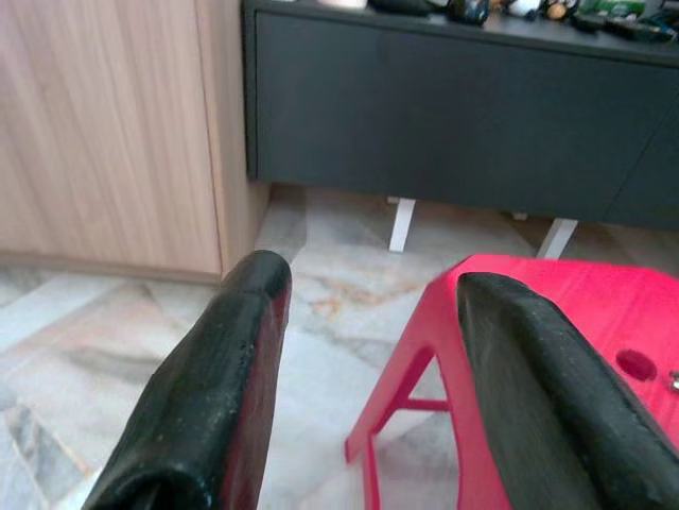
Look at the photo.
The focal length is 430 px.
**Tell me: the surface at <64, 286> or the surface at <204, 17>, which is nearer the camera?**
the surface at <204, 17>

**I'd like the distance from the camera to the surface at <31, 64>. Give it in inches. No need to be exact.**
~25 in

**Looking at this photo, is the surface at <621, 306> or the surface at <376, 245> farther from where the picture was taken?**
the surface at <376, 245>

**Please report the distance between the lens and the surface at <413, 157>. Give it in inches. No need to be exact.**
~35 in

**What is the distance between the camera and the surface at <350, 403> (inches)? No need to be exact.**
~31 in

